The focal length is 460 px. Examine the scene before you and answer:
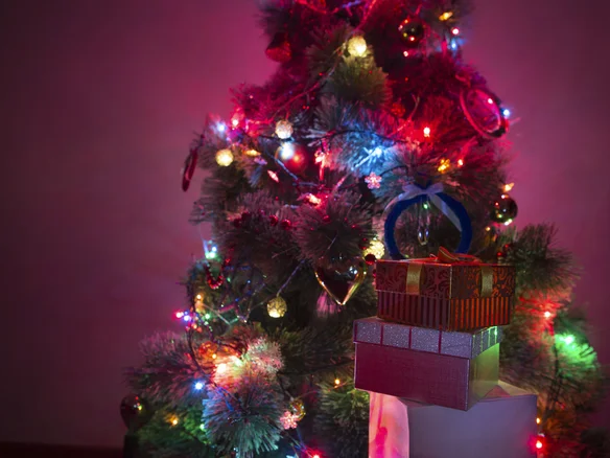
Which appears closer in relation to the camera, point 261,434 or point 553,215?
point 261,434

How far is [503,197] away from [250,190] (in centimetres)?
56

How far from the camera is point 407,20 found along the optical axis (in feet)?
3.11

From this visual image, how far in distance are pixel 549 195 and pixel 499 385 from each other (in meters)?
0.87

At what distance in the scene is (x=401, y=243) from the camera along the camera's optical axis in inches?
35.3

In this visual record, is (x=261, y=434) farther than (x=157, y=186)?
No

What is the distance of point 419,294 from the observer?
655 millimetres

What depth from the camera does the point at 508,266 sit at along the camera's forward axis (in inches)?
27.8

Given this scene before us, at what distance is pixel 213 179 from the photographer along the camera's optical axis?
1.12 m

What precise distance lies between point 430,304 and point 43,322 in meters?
1.30

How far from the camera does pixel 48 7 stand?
4.78 ft

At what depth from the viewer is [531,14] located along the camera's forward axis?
1.42 meters

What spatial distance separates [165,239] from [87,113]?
469 mm

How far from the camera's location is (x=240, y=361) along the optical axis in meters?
0.79

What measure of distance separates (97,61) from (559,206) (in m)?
1.51

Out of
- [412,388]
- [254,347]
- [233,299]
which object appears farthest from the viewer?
[233,299]

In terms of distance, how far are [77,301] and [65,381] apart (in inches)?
10.3

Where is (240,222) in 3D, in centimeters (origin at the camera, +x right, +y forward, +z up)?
(-11, 82, 1)

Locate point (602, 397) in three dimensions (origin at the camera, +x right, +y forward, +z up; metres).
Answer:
(0.68, 1.07, -0.39)

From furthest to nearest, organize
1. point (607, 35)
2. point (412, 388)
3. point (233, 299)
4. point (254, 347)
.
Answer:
point (607, 35)
point (233, 299)
point (254, 347)
point (412, 388)

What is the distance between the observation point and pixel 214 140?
1.07m

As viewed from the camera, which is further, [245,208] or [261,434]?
[245,208]

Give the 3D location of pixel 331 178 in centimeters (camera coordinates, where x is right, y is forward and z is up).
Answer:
(5, 95, 10)
